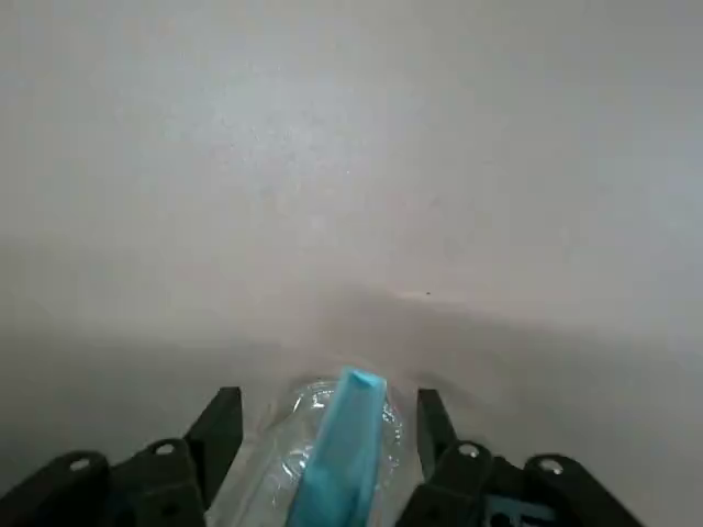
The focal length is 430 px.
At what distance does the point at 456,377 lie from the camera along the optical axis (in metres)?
0.248

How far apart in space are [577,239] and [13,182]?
0.344 m

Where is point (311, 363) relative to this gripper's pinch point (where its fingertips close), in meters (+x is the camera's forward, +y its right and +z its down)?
(0.101, -0.017, 0.006)

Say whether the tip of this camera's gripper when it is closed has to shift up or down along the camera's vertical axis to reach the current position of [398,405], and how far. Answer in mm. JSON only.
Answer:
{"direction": "down", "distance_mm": 30}

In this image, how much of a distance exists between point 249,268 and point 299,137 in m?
0.083

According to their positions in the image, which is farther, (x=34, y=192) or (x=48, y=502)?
(x=34, y=192)

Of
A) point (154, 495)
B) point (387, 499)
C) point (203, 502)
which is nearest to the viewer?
point (154, 495)

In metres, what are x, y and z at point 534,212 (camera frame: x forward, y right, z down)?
(0.238, 0.101, -0.032)

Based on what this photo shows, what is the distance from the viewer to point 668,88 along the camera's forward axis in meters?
0.227

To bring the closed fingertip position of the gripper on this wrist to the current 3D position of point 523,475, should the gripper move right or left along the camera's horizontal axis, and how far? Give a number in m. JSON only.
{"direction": "right", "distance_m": 0.050}

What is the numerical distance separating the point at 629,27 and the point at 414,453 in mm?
266

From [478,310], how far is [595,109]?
5.01 inches

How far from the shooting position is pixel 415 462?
9.98 inches

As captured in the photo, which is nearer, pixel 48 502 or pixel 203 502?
pixel 48 502

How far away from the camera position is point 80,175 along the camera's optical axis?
0.863 feet

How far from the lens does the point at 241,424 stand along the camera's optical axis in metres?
0.151

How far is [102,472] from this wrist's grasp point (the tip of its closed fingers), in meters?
0.075

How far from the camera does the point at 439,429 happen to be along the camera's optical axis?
117 mm

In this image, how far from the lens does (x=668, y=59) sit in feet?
0.740

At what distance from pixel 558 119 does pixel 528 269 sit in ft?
0.277

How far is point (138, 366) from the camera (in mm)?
268

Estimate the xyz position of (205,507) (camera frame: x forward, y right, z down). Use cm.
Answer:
(11.4, -4.0, 6.4)

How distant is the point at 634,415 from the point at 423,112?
0.689ft

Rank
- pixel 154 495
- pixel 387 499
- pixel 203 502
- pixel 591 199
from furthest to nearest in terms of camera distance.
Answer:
pixel 387 499
pixel 591 199
pixel 203 502
pixel 154 495

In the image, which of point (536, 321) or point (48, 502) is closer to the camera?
point (48, 502)

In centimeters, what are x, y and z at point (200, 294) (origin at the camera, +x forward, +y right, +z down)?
(26.1, -9.4, 1.5)

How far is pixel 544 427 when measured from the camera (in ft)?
0.806
